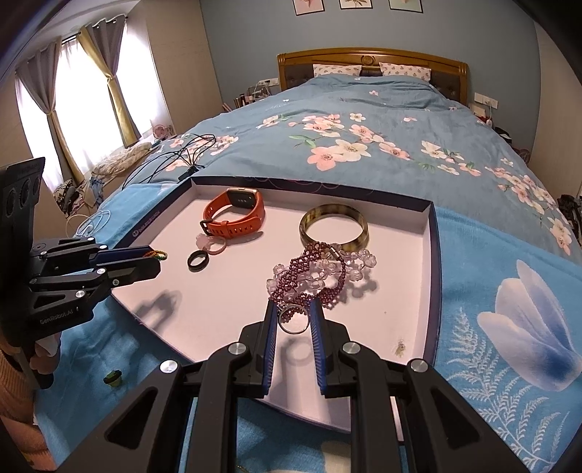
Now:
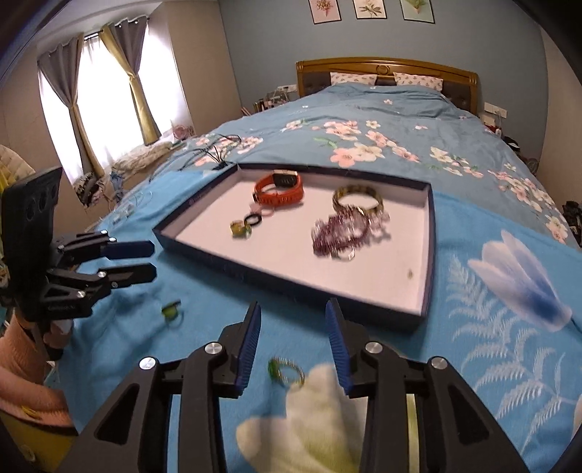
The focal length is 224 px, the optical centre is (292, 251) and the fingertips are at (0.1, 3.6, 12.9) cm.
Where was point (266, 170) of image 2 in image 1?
[223, 186]
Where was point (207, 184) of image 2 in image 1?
[155, 207]
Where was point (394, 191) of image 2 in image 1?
[383, 212]
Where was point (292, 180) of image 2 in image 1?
[250, 200]
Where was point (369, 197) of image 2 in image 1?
[349, 221]
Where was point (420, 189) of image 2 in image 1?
[419, 210]
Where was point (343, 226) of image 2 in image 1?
[311, 273]
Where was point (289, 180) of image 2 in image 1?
[247, 200]
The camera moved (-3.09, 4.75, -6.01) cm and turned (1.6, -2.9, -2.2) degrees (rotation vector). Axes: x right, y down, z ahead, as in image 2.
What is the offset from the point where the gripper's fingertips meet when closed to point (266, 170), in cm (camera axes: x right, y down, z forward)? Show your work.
Same point in image 1: (223, 186)
Lens distortion: too large to triangulate
Depth ≈ 33.0 cm
Right of the camera ≈ -3.9 cm
Down from the camera ≈ -12.6 cm
From the fingertips = (right, down, depth) - fingertips = (-3.9, -12.6, 33.0) - (0.1, 3.6, 12.9) = (-4.0, -16.2, 20.1) cm
If I closed now, would that point be between the fingertips? no
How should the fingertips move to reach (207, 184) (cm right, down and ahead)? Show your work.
Same point in image 1: (155, 207)
Lens distortion: too large to triangulate
Depth ≈ 30.7 cm
Right of the camera ≈ -12.7 cm
Down from the camera ≈ -10.1 cm
From the fingertips = (right, down, depth) - fingertips = (-12.7, -10.1, 30.7) - (0.1, 3.6, 12.9) = (-12.8, -13.7, 17.8) cm
If I closed now, would that point be between the fingertips? no
